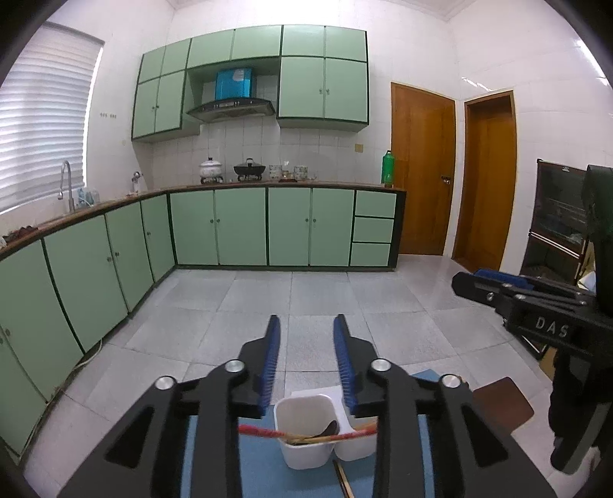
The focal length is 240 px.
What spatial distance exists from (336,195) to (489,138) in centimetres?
194.9

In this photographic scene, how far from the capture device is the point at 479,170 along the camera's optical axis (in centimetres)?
204.1

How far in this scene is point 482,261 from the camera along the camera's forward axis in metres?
2.054

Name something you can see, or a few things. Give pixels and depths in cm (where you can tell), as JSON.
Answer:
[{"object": "blue mat", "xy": [245, 471]}, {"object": "white holder", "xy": [308, 456], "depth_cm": 21.1}]

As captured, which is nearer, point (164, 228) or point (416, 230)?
point (164, 228)

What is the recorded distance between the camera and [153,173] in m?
2.181

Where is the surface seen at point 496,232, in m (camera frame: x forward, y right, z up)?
(1.811, 1.960, 0.283)

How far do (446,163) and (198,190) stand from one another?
104.79 inches

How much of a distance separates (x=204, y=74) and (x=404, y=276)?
2789mm

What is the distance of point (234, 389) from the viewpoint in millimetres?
72

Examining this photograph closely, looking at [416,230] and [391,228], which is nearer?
[391,228]

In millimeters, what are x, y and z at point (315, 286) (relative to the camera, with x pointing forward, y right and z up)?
(1851, 80, -209)

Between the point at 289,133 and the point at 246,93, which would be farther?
the point at 289,133

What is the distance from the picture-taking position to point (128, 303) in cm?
123.6

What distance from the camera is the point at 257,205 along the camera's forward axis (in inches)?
73.95

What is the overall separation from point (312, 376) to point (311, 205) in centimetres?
132.4

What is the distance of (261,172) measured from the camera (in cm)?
203.1

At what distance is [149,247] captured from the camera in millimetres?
1565
